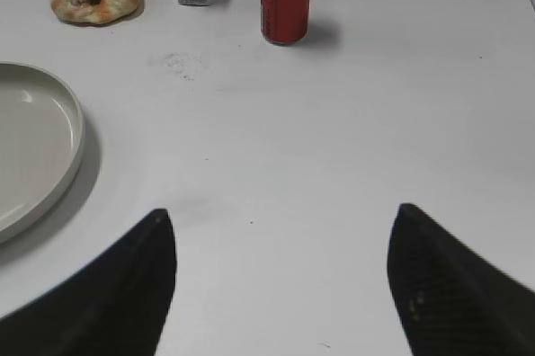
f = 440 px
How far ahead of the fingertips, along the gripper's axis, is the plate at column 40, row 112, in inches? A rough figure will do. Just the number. 12
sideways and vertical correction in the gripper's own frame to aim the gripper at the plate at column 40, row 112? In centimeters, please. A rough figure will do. 23 left, 7 down
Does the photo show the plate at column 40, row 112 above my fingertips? yes
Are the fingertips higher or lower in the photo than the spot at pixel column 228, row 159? lower
